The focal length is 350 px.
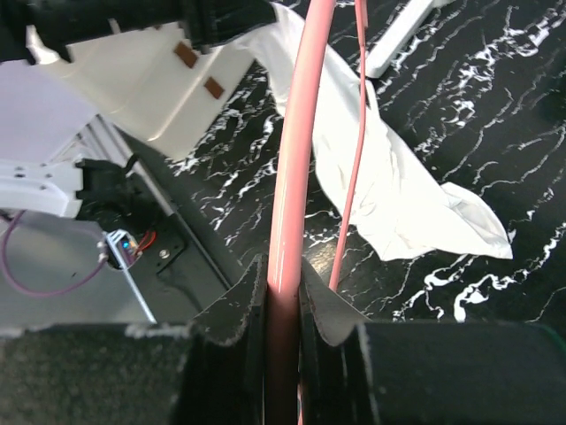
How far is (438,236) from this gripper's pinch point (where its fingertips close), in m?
0.309

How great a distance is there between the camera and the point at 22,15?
24.1cm

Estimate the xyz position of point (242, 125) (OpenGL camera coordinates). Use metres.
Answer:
(-0.075, 0.156, -0.595)

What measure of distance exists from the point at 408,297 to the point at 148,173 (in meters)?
0.490

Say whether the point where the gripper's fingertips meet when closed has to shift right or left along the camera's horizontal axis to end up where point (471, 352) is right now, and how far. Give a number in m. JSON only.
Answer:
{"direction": "right", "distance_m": 0.019}

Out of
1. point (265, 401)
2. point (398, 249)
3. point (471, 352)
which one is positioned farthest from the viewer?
point (398, 249)

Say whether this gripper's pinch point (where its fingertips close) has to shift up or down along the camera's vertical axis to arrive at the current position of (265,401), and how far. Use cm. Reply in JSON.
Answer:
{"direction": "down", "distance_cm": 3.2}

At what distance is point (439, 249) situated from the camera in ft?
1.322

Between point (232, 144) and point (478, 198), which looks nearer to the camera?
point (478, 198)

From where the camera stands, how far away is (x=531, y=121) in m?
0.438

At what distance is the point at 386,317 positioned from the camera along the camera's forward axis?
1.395 ft

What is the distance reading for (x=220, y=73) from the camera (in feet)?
1.923

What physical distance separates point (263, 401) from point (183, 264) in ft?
1.568

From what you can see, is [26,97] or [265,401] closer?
[265,401]

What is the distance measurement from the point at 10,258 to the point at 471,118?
86.8cm

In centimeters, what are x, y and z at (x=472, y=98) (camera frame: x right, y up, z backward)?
(25.6, 16.2, -47.3)

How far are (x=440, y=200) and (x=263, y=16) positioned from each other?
0.280 m

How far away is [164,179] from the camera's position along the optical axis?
0.619 m

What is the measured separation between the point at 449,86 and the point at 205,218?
0.416 m

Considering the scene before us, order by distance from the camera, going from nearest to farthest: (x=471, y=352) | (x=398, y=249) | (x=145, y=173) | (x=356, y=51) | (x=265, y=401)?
(x=471, y=352)
(x=265, y=401)
(x=398, y=249)
(x=356, y=51)
(x=145, y=173)

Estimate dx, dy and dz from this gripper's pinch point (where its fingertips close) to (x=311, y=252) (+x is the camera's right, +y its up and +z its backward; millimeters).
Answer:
(37, -31, -334)

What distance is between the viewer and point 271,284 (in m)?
0.106

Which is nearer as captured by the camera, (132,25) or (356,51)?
(132,25)

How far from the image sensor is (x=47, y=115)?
68.0 cm

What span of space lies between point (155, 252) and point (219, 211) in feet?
0.413

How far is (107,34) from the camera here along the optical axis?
0.867 feet

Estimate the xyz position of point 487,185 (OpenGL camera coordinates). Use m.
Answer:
(0.253, 0.039, -0.432)
